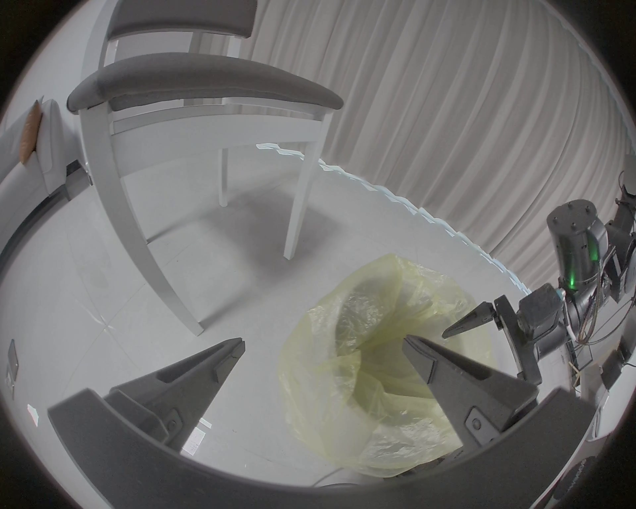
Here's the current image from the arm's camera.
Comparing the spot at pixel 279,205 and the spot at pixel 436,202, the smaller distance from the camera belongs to the spot at pixel 279,205.
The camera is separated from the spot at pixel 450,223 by 118.7 cm.
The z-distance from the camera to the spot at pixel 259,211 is 67.2 cm.
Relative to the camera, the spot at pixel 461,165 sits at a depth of 90.5 cm.
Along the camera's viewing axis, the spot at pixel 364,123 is 99.2 cm out.
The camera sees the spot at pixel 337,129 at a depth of 106.2 cm.
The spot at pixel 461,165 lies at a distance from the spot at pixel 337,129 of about 92.9 cm.
